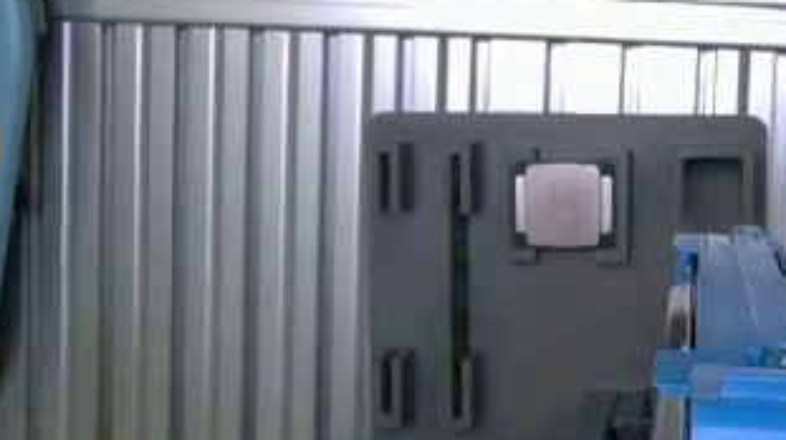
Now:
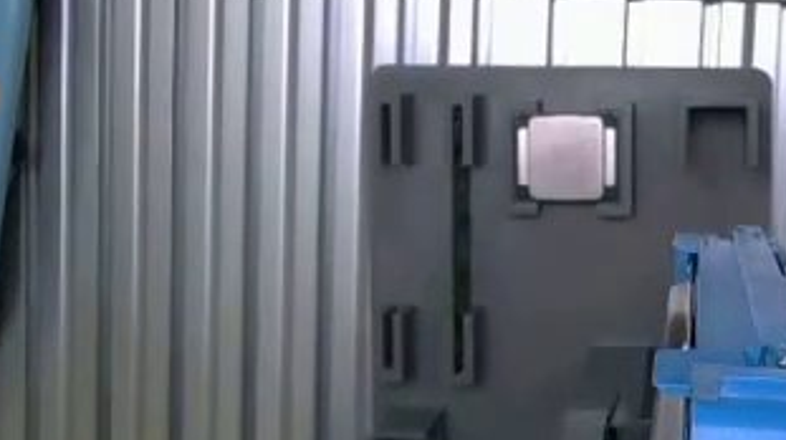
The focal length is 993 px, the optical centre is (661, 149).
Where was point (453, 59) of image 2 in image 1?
[451, 106]
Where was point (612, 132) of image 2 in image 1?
[609, 180]
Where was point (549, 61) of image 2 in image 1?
[546, 108]
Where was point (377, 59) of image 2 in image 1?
[376, 105]
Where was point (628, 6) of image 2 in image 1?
[624, 53]
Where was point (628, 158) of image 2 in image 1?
[624, 205]
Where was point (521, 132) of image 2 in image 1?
[519, 180]
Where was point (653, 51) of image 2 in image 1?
[649, 99]
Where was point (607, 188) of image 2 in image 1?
[604, 235]
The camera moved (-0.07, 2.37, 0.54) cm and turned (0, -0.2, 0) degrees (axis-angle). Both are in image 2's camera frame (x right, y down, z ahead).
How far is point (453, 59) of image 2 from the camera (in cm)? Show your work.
In image 1: (451, 106)
Lens distortion: small
With the camera's turn undone = (451, 106) rotated by (0, 0.2, 0) degrees = (455, 106)
Shift in y = 106 - 59 = 47 px
Pixels from centre = 106 - 149 = -43 px
Depth = (focal length * move down - pixels from centre * move ahead) / shift = (993 * 2.37 - (-43) * 0.54) / 47 = (2353.41 - (-23.22)) / 47 = 2376.63 / 47 = 50.6 cm
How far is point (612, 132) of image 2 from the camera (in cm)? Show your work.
In image 1: (609, 180)
Lens distortion: small
With the camera's turn undone = (609, 180) rotated by (0, 0.2, 0) degrees = (612, 180)
Shift in y = 180 - 132 = 48 px
Pixels from centre = 180 - 149 = 31 px
Depth = (focal length * move down - pixels from centre * move ahead) / shift = (993 * 2.37 - 31 * 0.54) / 48 = (2353.41 - 16.74) / 48 = 2336.67 / 48 = 48.7 cm
